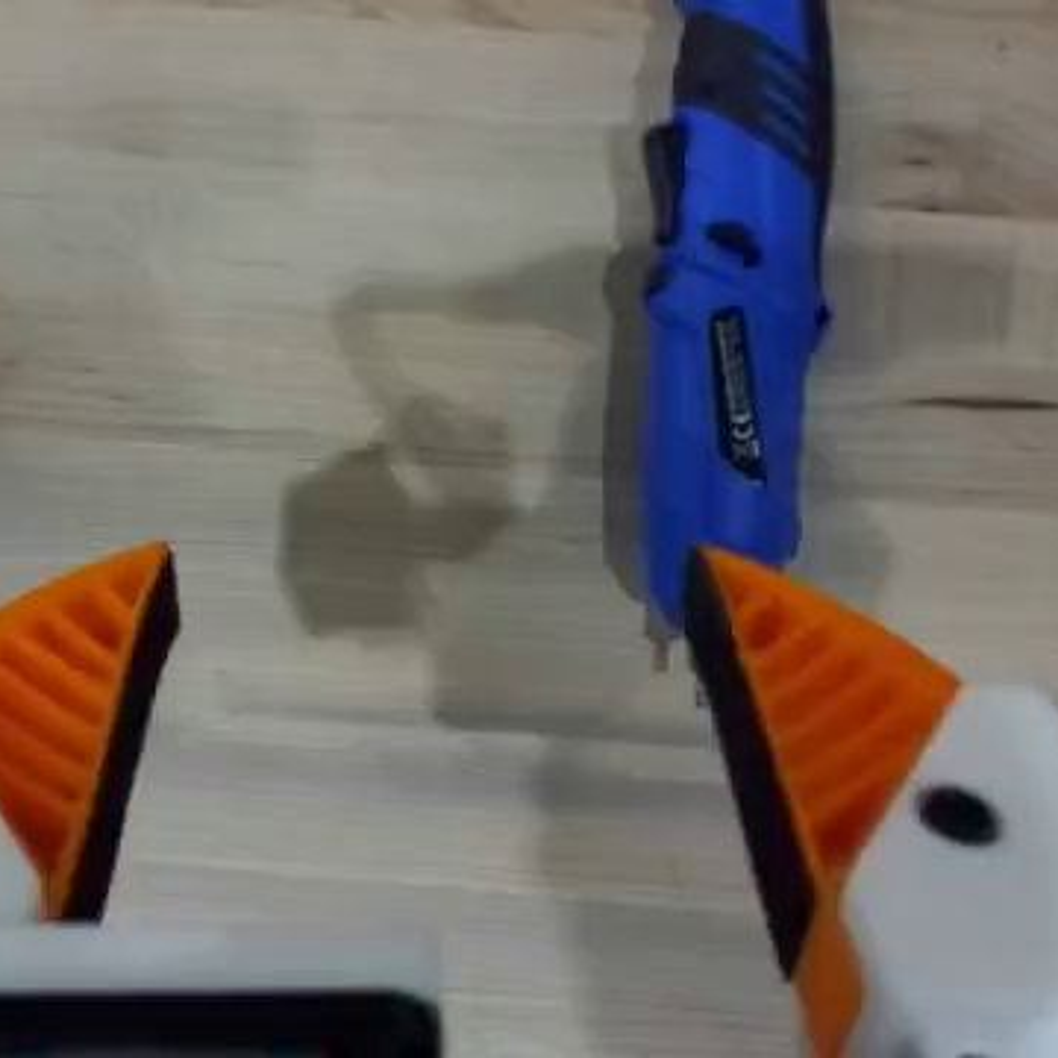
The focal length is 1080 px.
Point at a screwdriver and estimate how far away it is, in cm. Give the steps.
Position in the image: (733, 295)
Opposite edges: (638, 316), (826, 323)
Apparent size = sqrt((826 - 638)^2 + (323 - 316)^2) = 188 px
Real size: about 5.5 cm
Distance from the camera = focal length * real size / apparent size = 1080 * 5.5 / 188 = 31.6 cm
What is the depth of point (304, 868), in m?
0.378
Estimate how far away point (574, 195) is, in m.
0.342
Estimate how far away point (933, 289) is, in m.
0.344
